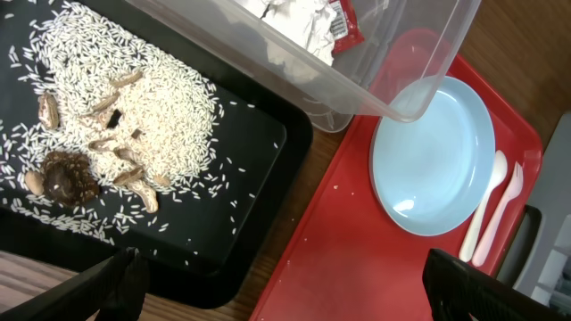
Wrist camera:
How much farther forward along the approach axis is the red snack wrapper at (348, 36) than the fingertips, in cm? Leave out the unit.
24.2
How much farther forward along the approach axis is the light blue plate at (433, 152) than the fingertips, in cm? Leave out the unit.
25.1
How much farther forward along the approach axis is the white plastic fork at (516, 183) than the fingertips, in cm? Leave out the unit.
27.7
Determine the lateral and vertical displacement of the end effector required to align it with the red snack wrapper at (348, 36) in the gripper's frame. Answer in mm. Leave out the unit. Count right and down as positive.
[62, -58]
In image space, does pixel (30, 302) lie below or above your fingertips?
below
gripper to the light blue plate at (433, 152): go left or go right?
right
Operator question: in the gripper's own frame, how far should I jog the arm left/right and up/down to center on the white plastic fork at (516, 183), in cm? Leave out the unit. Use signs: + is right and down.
[32.1, 13.1]
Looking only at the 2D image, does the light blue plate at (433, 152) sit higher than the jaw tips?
yes
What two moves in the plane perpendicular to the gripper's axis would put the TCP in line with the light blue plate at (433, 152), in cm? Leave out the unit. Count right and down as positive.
[17.9, 7.3]
